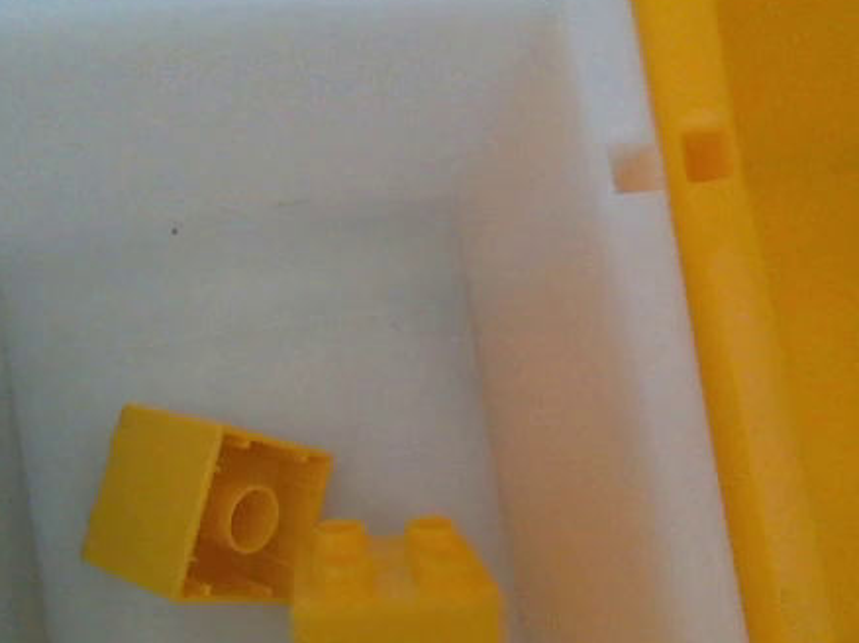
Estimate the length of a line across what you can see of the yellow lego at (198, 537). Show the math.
Physical size ≈ 3.2 cm
Edges: (181, 601), (228, 427)
Apparent size = √((228 - 181)² + (601 - 427)²) = 180 px
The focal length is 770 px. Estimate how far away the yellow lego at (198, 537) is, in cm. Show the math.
Distance = focal length · physical size / apparent size = 770 · 3.2 / 180 = 13.7 cm
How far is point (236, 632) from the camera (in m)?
0.162
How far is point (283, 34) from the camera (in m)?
0.103
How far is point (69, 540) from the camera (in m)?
0.157
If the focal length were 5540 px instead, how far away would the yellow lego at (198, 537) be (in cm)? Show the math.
Distance = focal length · physical size / apparent size = 5540 · 3.2 / 180 = 98.5 cm
